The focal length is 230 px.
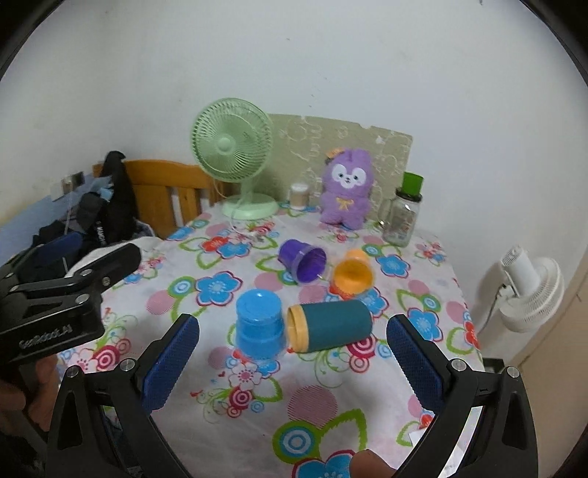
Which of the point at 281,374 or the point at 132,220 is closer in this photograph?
the point at 281,374

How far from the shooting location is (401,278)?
434mm

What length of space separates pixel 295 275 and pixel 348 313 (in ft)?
0.41

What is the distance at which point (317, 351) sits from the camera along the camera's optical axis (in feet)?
0.96

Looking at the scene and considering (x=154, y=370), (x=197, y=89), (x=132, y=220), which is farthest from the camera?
(x=132, y=220)

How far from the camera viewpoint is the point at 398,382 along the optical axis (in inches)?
9.66

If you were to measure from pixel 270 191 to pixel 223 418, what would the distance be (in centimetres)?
66.2

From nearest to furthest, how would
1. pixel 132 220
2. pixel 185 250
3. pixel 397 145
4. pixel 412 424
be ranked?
pixel 412 424
pixel 185 250
pixel 397 145
pixel 132 220

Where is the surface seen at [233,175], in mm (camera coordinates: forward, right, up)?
(529, -146, 189)

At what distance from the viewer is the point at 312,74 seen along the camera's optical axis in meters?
0.50

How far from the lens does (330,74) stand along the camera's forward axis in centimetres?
48.6

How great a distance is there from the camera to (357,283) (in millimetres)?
405

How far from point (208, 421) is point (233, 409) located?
0.113ft

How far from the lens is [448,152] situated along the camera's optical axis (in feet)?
1.63

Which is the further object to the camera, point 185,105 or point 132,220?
point 132,220

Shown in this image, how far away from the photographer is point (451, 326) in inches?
12.72

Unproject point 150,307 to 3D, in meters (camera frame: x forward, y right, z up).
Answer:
(0.324, -0.242, -0.095)

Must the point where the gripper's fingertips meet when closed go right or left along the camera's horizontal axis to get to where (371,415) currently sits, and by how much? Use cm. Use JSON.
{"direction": "right", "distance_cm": 9.5}

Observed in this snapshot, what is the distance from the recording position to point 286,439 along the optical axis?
7.29 inches

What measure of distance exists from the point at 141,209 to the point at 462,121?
1.32 meters

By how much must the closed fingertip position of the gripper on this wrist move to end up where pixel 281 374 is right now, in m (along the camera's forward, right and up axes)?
(0.129, -0.015, -0.120)

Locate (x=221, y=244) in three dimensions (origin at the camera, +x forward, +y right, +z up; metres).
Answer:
(0.498, -0.162, 0.017)

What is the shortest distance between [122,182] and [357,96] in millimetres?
968

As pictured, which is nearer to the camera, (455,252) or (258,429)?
(258,429)

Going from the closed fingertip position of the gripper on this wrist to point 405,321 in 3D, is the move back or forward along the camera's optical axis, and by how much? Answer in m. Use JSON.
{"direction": "back", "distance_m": 0.033}

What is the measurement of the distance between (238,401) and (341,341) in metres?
0.15

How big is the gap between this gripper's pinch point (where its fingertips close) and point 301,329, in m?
0.14
